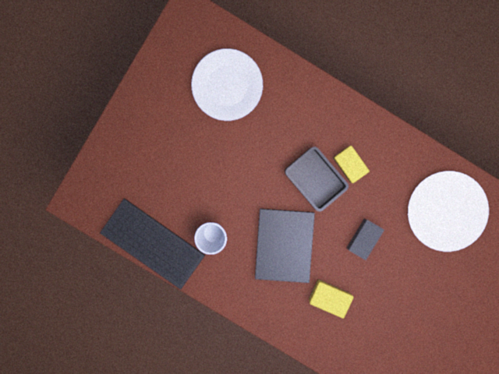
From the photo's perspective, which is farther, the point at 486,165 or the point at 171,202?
the point at 486,165

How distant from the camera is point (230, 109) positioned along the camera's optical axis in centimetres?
140.2

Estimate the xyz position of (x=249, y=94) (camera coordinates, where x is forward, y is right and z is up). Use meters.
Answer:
(1.400, 0.001, 0.276)

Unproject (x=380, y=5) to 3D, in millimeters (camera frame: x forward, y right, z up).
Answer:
(2035, 571, 791)

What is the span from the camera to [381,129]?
4.642 feet

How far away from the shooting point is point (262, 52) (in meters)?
1.402

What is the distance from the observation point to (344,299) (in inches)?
55.26

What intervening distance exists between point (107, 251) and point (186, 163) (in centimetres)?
88.1

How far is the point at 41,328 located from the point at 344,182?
1.561 m

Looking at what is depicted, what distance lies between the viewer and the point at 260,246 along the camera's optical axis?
1410 mm

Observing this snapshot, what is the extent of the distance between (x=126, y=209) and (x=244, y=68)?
1.803ft

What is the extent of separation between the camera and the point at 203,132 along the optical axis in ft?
4.640

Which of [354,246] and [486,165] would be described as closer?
[354,246]

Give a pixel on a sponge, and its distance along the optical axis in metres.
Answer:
(351, 164), 1.387 metres

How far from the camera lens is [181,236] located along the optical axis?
143.1 centimetres

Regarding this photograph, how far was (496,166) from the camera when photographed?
6.805 feet

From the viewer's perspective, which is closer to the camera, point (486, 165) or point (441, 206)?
point (441, 206)

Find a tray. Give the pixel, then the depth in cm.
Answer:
[316,178], 141.9 cm

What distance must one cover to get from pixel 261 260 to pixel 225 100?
49.5cm
